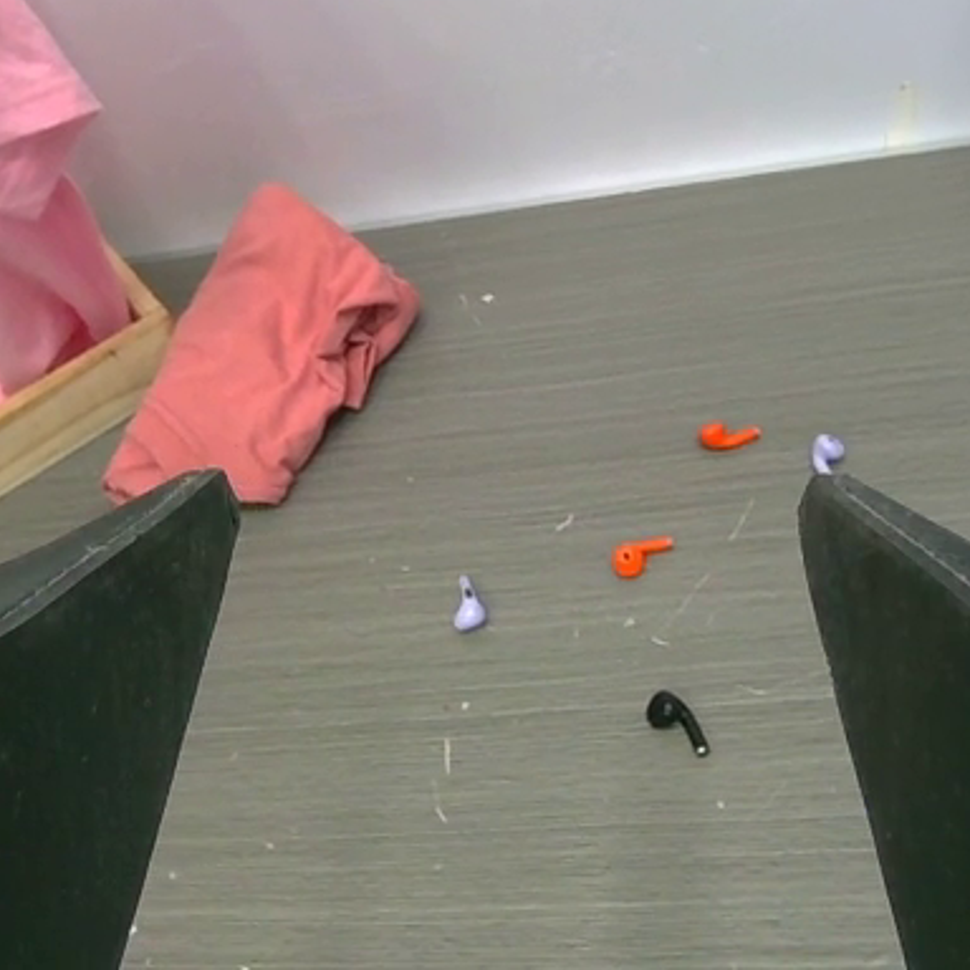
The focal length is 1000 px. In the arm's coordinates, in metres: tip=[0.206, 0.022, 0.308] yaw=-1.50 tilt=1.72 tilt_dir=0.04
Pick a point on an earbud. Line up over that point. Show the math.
Earbud: at (668, 711)
Going straight down, the gripper lands: below the picture
Error right in the picture ≈ 0.003 m
Error up in the picture ≈ 0.127 m
Picture right, in the arm's axes = (cos(yaw), sin(yaw)) = (cos(-1.50), sin(-1.50)) = (0.071, -0.997)
Picture up, in the arm's axes = (-sin(yaw), cos(yaw)) = (0.997, 0.071)
Move = error right * picture right + error up * picture up = 0.003 * (0.071, -0.997) + 0.127 * (0.997, 0.071) = (0.127, 0.006) m
Target = tip + move = (0.206, 0.022) + (0.127, 0.006) = (0.333, 0.028) m
Distance to move = sqrt(0.127^2 + 0.006^2) = 0.127 m
Lined up before the move (within 0.02 m)? 0.127 >= 0.02, so no
